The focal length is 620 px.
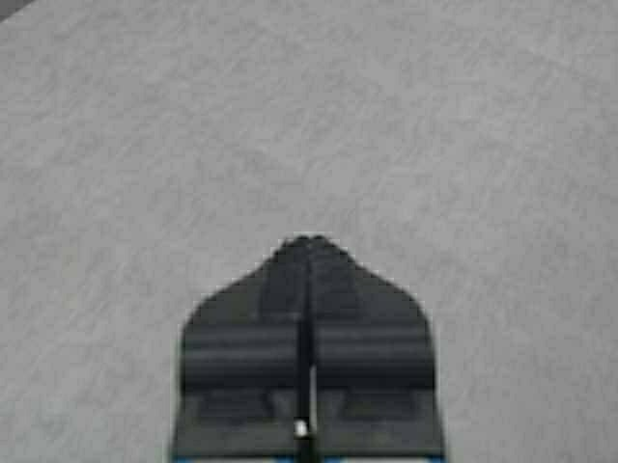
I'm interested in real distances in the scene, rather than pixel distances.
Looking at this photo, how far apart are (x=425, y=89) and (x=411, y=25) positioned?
87mm

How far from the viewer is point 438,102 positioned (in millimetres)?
722

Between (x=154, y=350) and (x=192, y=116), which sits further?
(x=192, y=116)

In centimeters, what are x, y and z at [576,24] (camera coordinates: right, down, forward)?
(30.8, -24.6, 79.1)

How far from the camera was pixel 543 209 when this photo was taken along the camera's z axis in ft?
2.15

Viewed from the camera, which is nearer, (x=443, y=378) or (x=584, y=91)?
(x=443, y=378)

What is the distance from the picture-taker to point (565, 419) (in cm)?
55.2

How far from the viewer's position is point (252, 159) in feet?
2.20

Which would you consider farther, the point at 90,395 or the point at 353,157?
the point at 353,157

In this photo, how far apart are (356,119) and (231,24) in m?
0.21

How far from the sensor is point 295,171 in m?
0.67

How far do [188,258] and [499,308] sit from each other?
1.008 feet

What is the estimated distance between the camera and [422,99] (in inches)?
28.49

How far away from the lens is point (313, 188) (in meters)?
0.66

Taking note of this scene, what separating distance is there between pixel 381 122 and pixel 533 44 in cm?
23.3

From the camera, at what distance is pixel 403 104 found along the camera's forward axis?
0.72 meters

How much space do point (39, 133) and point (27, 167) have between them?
0.04 m

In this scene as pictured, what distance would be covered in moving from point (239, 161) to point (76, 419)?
297mm

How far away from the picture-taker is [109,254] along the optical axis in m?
0.61

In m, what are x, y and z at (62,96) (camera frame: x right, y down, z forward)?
(-0.305, -0.133, 0.688)

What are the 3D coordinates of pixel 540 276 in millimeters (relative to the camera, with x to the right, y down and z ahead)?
(204, 60, 618)
